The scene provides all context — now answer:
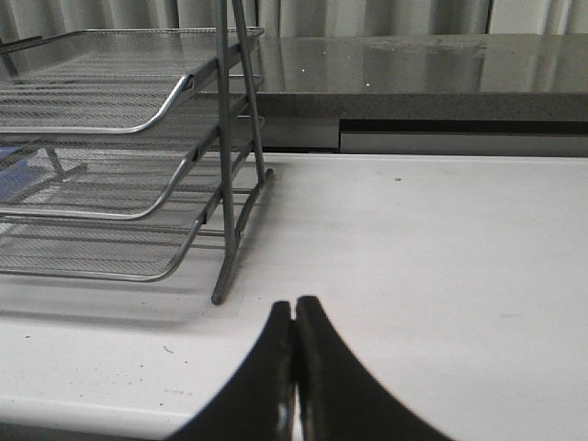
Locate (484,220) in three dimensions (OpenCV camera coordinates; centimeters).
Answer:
(21.6, 1.1, 50.8)

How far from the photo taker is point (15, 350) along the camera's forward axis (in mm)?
354

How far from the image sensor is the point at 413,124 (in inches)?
26.74

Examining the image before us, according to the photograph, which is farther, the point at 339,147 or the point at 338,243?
the point at 339,147

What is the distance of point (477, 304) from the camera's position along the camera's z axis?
0.385 meters

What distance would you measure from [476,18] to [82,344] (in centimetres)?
118.9

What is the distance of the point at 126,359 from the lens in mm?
342

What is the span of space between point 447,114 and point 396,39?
57.9cm

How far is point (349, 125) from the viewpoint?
27.21 inches

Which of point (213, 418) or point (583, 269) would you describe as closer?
point (213, 418)

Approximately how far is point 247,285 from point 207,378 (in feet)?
0.351

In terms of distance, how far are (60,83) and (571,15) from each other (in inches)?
46.44

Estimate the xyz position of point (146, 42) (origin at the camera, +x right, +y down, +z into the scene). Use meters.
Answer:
(-0.196, -0.227, 0.618)

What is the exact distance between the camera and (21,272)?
14.59 inches

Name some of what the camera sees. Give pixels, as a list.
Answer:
- rack [120, 155]

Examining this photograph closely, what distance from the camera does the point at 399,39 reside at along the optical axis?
3.731ft

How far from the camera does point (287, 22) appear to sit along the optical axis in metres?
1.244

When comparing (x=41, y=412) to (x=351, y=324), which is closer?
(x=41, y=412)
